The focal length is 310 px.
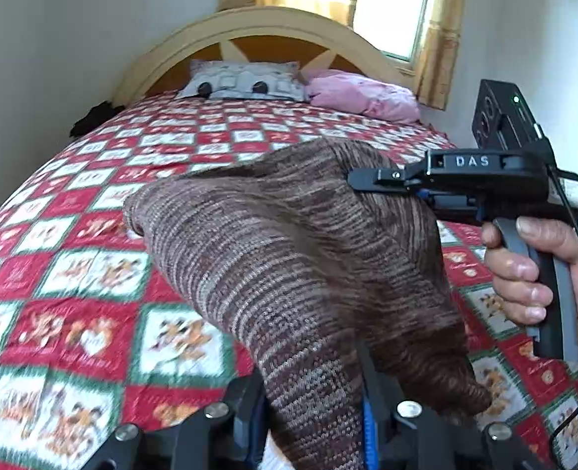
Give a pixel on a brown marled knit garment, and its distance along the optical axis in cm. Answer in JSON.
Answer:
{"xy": [282, 255], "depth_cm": 11.9}

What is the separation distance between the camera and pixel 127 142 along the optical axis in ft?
2.349

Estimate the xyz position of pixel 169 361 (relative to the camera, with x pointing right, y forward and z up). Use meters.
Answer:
(-0.101, 0.223, -0.100)

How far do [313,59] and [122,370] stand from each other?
5.844 ft

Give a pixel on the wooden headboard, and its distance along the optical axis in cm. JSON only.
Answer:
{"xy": [262, 29], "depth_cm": 142.6}

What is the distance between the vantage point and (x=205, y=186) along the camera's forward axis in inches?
5.98

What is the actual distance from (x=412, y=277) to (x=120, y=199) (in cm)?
44.5

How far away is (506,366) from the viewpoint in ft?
0.768

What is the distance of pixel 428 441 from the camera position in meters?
0.055

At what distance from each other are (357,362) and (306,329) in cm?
2.1

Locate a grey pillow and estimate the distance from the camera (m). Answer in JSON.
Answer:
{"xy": [242, 82], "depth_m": 1.338}

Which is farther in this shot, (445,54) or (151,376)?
(445,54)

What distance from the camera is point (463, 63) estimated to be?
1664 mm

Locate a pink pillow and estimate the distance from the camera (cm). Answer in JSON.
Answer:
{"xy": [361, 94], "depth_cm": 134.9}

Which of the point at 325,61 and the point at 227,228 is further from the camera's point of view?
the point at 325,61

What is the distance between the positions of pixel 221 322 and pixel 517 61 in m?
2.463

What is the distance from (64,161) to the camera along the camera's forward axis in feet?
1.990

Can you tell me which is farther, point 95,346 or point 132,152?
point 132,152

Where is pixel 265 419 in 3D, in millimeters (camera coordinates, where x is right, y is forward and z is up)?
(-8, 82, -57)

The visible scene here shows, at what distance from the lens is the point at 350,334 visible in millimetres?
102

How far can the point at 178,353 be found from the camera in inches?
9.11
